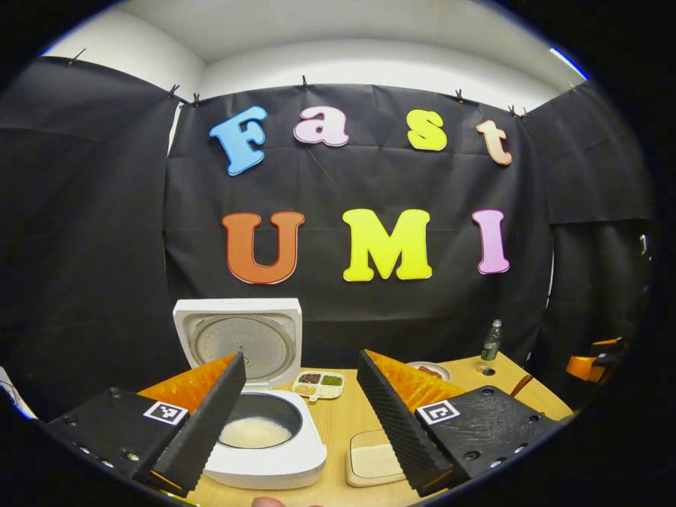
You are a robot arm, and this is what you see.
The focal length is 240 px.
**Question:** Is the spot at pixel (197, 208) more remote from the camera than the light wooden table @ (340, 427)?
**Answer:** Yep.

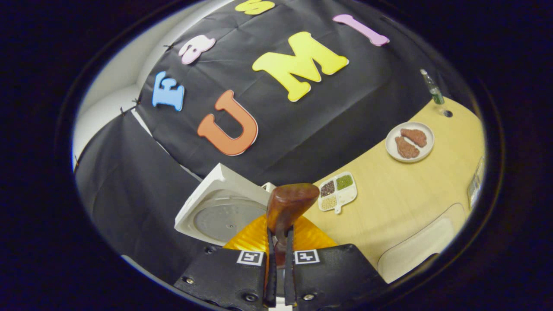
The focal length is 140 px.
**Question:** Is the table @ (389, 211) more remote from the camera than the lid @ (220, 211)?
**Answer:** Yep.

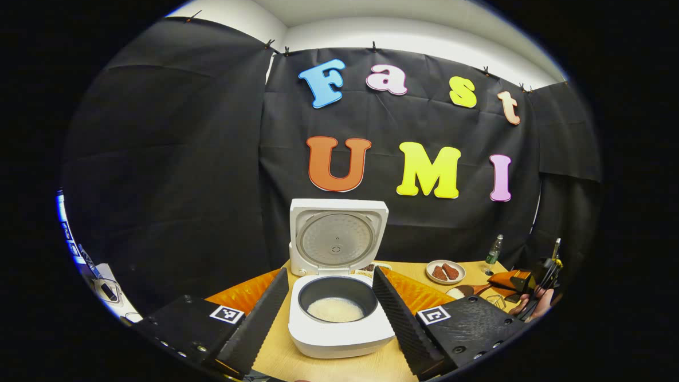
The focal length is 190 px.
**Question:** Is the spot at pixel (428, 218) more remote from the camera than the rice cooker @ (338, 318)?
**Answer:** Yep.

